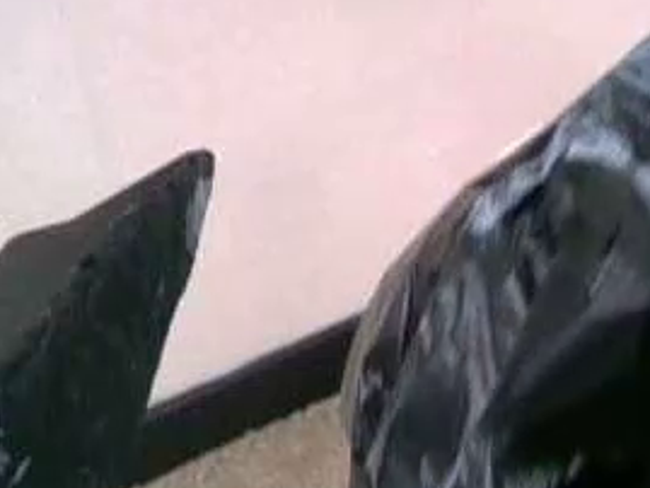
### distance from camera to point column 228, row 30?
About 574 mm.

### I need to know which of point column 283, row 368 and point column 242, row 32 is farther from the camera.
Point column 283, row 368.

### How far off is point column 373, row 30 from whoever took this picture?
About 602 mm.

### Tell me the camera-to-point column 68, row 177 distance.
About 583 mm.

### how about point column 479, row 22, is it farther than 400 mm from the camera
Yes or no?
Yes.

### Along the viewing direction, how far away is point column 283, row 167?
About 626 mm.

